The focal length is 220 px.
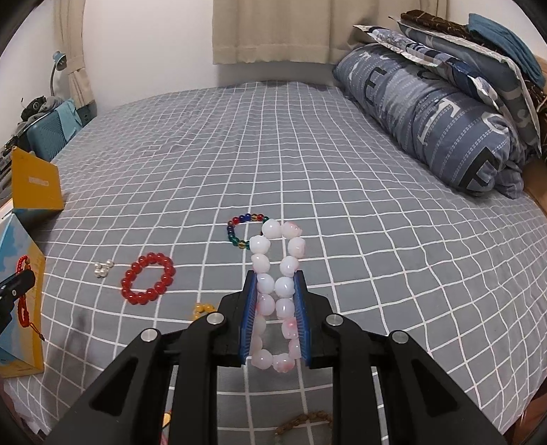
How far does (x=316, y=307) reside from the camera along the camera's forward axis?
0.271 feet

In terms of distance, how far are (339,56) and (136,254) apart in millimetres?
1091

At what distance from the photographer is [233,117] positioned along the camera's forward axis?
69.8 cm

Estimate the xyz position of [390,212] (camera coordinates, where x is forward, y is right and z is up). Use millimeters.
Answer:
(313, 189, 16)

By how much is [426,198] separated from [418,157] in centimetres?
23.7

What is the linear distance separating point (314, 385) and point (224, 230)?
8.71 inches

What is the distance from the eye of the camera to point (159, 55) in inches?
29.56

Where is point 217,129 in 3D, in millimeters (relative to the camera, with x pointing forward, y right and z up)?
(621, -176, 291)

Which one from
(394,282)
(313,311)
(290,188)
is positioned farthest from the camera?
(290,188)

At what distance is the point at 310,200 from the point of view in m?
0.345

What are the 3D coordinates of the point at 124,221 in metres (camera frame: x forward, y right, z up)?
(0.312, -0.258, 0.003)

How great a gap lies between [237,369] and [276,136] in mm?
551

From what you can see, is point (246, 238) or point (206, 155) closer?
point (246, 238)

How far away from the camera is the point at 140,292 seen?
20.9 centimetres

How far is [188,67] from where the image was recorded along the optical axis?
0.829 metres

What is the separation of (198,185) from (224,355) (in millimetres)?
368

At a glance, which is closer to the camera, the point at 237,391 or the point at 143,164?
the point at 237,391

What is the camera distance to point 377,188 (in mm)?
370

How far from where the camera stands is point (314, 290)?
227 millimetres

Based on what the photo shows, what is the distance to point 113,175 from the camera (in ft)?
1.457

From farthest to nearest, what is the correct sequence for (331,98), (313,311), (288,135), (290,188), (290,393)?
1. (331,98)
2. (288,135)
3. (290,188)
4. (290,393)
5. (313,311)

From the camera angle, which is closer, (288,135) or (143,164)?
(143,164)

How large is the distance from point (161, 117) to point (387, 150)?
849mm
